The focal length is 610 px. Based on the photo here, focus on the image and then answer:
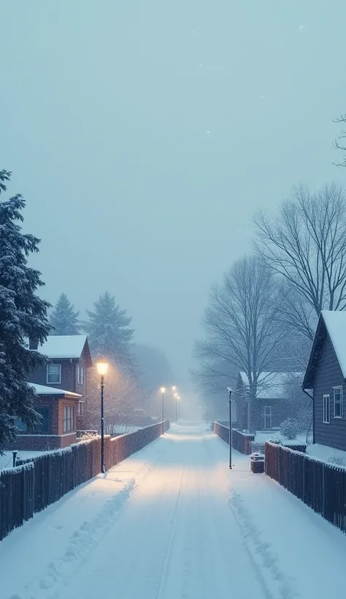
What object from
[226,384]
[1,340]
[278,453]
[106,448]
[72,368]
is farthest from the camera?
[226,384]

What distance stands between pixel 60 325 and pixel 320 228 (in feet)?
166

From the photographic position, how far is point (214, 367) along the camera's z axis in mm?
77312

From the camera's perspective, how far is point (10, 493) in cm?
1063

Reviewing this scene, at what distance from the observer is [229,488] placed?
1803 centimetres

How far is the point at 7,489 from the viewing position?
411 inches

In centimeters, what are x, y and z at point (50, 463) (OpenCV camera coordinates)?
(-278, 370, 1384)

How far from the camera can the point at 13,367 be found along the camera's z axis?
15359mm

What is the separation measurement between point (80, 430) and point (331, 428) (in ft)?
81.0

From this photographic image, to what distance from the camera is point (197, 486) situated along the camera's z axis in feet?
62.2

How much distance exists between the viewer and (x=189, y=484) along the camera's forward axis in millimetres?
19547

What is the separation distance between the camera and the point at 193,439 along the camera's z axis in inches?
1906

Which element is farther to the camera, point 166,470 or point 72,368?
point 72,368

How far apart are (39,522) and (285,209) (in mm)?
24935

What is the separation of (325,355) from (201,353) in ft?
83.9

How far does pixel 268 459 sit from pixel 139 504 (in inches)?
283

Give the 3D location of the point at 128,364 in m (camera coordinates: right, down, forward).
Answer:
(-5.19, 7.47, 70.88)

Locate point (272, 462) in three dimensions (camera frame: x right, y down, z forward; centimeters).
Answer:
(326, 534, 2006)

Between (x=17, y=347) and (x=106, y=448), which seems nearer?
(x=17, y=347)

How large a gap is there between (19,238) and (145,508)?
288 inches

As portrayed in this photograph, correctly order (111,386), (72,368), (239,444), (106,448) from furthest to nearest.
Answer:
1. (111,386)
2. (72,368)
3. (239,444)
4. (106,448)

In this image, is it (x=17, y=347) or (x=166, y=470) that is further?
(x=166, y=470)

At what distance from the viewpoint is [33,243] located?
16.1 metres
